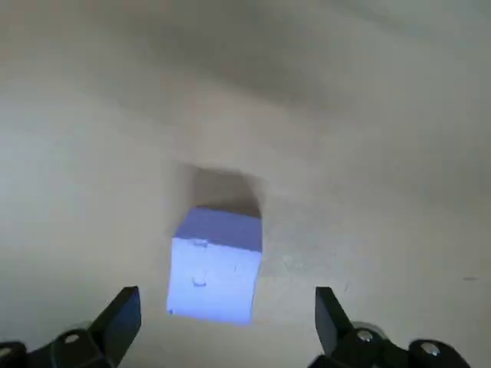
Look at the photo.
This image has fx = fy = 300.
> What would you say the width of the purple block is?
Approximately 5.4 cm.
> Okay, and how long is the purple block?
Approximately 8.0 cm.
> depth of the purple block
Approximately 18.1 cm.
